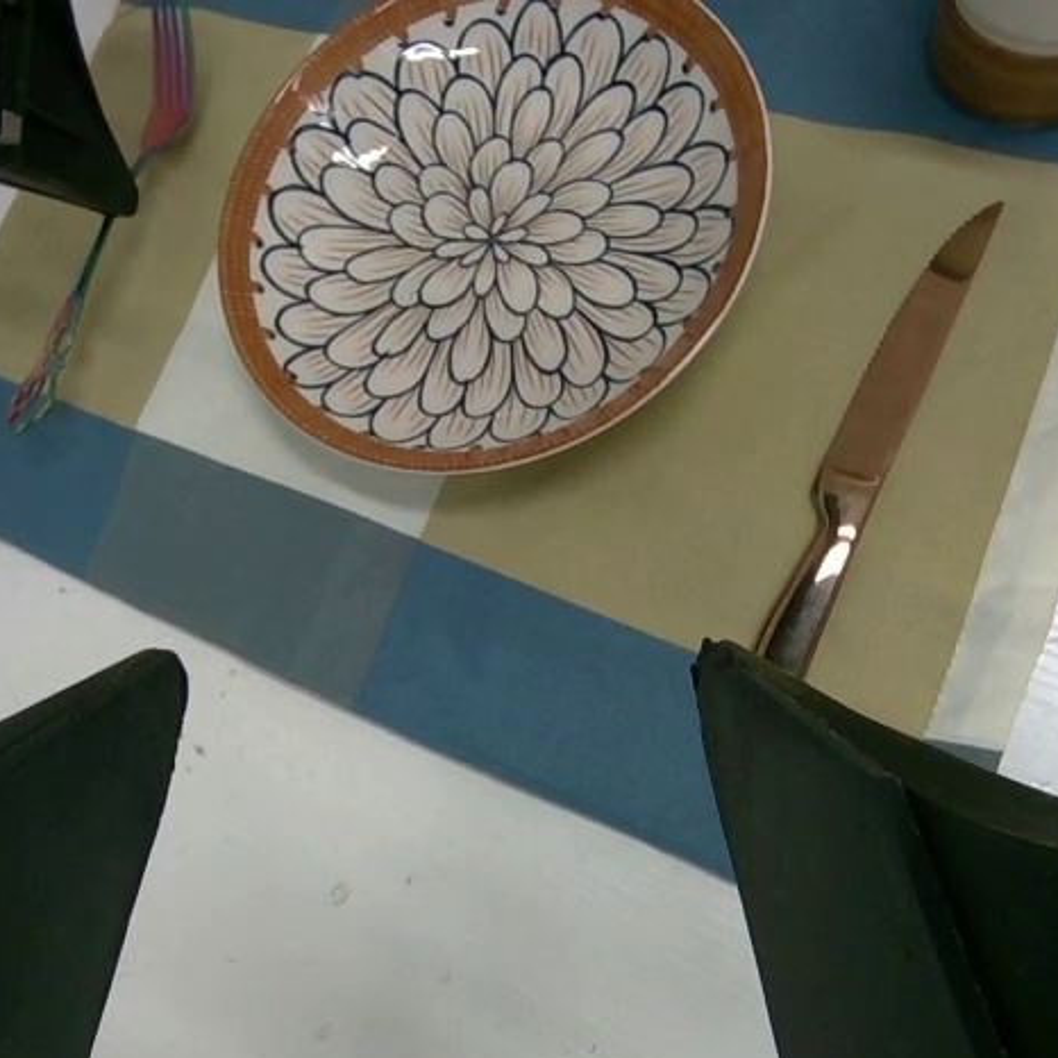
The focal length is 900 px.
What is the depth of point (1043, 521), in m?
0.27
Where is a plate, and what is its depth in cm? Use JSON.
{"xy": [493, 214], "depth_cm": 34.5}
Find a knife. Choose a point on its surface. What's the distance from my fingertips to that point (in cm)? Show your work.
Where the fingertips would meet: pixel (438, 667), depth ≈ 14.9 cm
Knife: pixel (877, 421), depth ≈ 29.2 cm
Forward = object depth − fingertip depth = 29.2 − 14.9 = 14.3 cm
Right of the fingertips ≈ 13.8 cm
Down from the fingertips ≈ -6.2 cm
Distance = √(forward² + right² + down²) = √(14.3² + 13.8² + (-6.2)²) = 20.8 cm
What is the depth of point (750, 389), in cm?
30.6
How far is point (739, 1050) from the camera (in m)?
0.27
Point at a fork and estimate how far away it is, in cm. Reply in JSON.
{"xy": [35, 398], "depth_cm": 39.8}
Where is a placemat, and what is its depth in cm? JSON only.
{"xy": [514, 618], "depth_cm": 31.3}
